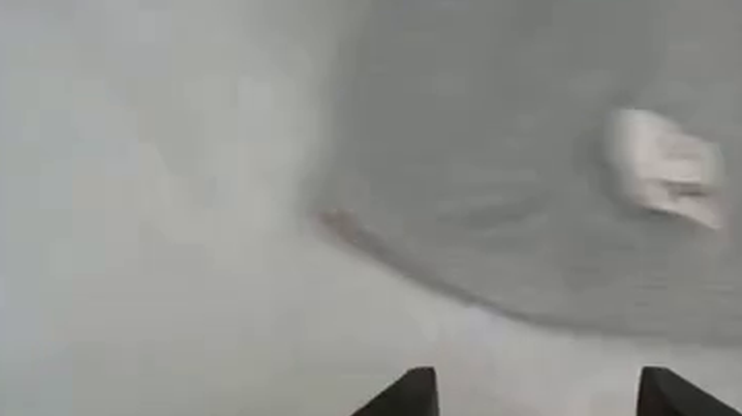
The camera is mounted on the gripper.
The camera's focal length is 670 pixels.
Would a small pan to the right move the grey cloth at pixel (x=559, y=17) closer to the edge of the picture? no
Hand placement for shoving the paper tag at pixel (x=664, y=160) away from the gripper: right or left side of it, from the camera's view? left
